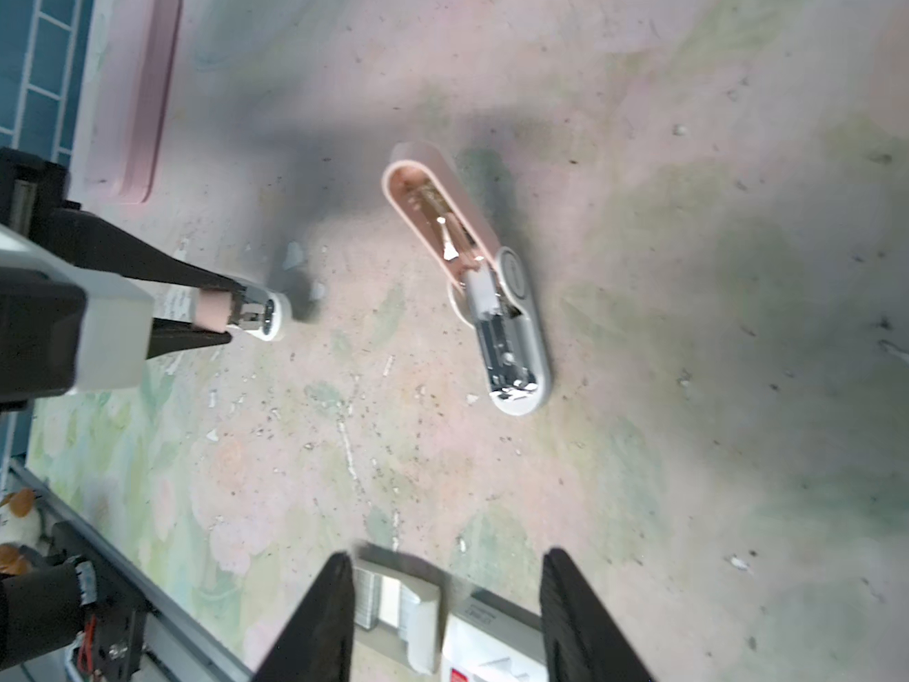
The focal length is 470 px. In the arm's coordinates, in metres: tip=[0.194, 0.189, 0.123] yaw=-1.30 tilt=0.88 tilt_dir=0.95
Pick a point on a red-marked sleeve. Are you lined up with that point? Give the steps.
Red-marked sleeve: pixel (489, 656)
Going straight down, the gripper lands at: (607, 488)
Error right in the picture: about -0.045 m
Error up in the picture: about -0.062 m
Picture right, in the arm's axes = (cos(yaw), sin(yaw)) = (cos(-1.30), sin(-1.30)) = (0.267, -0.964)
Picture up, in the arm's axes = (-sin(yaw), cos(yaw)) = (0.964, 0.267)
Move = error right * picture right + error up * picture up = -0.045 * (0.267, -0.964) + (-0.062) * (0.964, 0.267) = (-0.072, 0.027) m
Goal = tip + move = (0.194, 0.189) + (-0.072, 0.027) = (0.122, 0.216) m
Length of the move = sqrt((-0.072)^2 + 0.027^2) = 0.077 m
Lined up (within 0.02 m)? 0.077 >= 0.02, so no
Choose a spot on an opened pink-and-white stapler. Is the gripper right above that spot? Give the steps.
Opened pink-and-white stapler: pixel (472, 276)
Going straight down, the gripper lands at: (607, 488)
Error right in the picture: about -0.045 m
Error up in the picture: about 0.082 m
Picture right, in the arm's axes = (cos(yaw), sin(yaw)) = (cos(-1.30), sin(-1.30)) = (0.267, -0.964)
Picture up, in the arm's axes = (-sin(yaw), cos(yaw)) = (0.964, 0.267)
Move = error right * picture right + error up * picture up = -0.045 * (0.267, -0.964) + 0.082 * (0.964, 0.267) = (0.067, 0.065) m
Goal = tip + move = (0.194, 0.189) + (0.067, 0.065) = (0.261, 0.254) m
Length of the move = sqrt(0.067^2 + 0.065^2) = 0.093 m
Lined up (within 0.02 m)? 0.093 >= 0.02, so no
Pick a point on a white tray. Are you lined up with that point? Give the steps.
White tray: pixel (396, 598)
Going straight down, the gripper lands at: (607, 488)
Error right in the picture: about -0.104 m
Error up in the picture: about -0.057 m
Picture right, in the arm's axes = (cos(yaw), sin(yaw)) = (cos(-1.30), sin(-1.30)) = (0.267, -0.964)
Picture up, in the arm's axes = (-sin(yaw), cos(yaw)) = (0.964, 0.267)
Move = error right * picture right + error up * picture up = -0.104 * (0.267, -0.964) + (-0.057) * (0.964, 0.267) = (-0.083, 0.085) m
Goal = tip + move = (0.194, 0.189) + (-0.083, 0.085) = (0.111, 0.274) m
Length of the move = sqrt((-0.083)^2 + 0.085^2) = 0.119 m
Lined up (within 0.02 m)? 0.119 >= 0.02, so no
